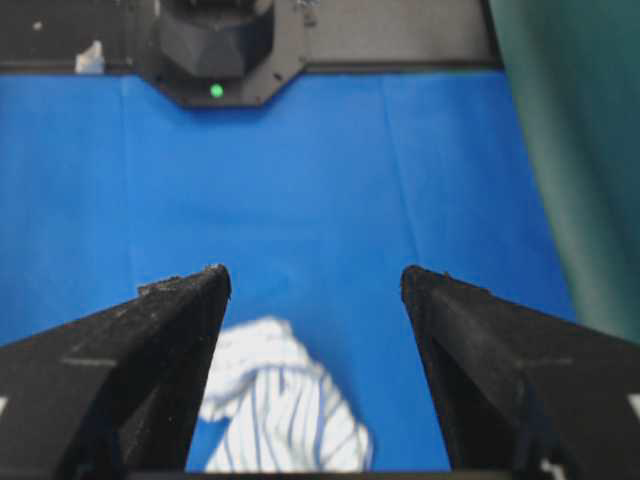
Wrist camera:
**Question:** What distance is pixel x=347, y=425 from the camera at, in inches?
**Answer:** 22.5

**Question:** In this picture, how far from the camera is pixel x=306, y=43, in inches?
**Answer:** 29.6

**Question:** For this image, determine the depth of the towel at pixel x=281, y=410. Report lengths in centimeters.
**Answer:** 55.8

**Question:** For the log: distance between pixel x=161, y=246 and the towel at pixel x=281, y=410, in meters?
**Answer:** 0.197

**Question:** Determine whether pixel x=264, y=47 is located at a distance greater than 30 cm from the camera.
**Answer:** yes

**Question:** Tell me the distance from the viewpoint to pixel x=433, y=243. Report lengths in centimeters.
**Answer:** 66.5

